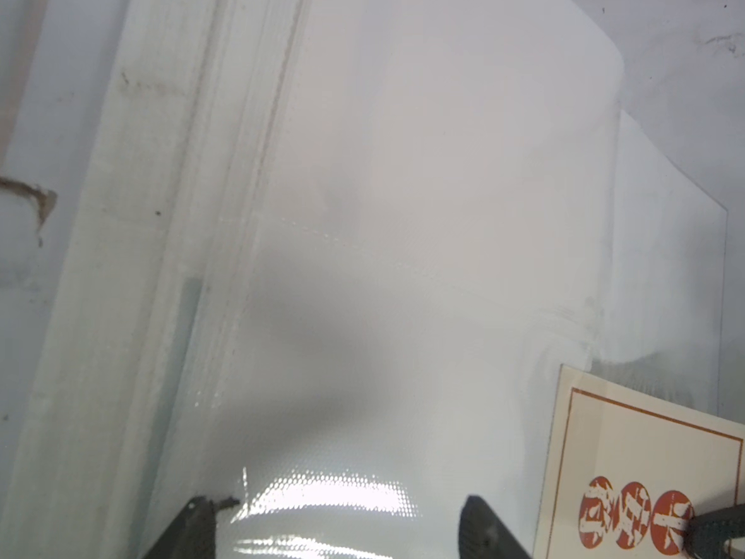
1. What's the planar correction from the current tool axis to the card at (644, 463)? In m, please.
0.144 to the right; 0.068 down
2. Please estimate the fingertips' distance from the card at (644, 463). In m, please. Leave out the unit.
0.174
